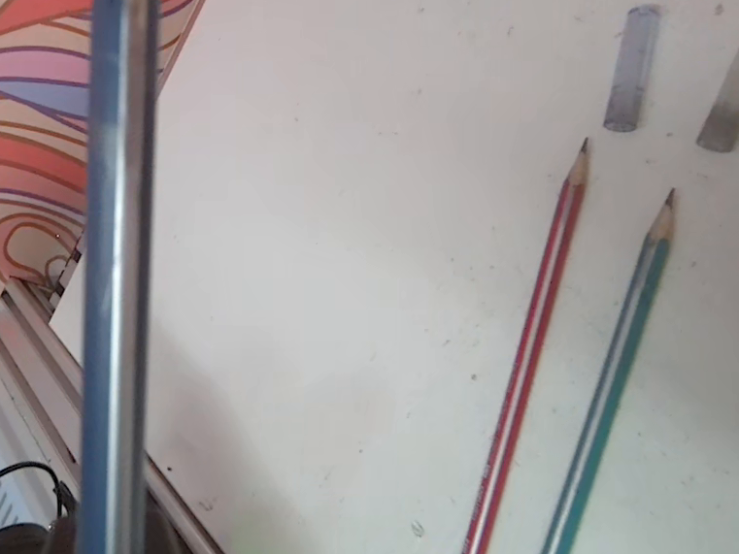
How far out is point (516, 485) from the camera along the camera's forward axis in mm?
294

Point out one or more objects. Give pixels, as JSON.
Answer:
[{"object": "blue pencil", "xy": [117, 203]}]

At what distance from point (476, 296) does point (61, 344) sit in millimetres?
292

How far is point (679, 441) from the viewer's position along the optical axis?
10.88 inches

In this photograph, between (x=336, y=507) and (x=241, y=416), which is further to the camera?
(x=241, y=416)

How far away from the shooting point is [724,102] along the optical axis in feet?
0.954

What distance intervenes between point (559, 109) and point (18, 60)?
35.8 centimetres

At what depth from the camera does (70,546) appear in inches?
3.16

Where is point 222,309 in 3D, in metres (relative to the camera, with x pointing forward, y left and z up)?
(0.380, 0.083, -0.019)

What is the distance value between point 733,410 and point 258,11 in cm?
30.6

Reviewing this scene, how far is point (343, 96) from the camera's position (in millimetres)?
375

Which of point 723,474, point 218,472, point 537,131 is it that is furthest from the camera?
point 218,472

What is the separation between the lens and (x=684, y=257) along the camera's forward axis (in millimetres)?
287

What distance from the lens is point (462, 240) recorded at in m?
0.325

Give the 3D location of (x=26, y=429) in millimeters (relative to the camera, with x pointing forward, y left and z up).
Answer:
(436, 239, -108)

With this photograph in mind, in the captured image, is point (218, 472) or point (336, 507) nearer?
point (336, 507)

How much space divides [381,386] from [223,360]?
94mm

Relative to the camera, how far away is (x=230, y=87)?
1.383 ft
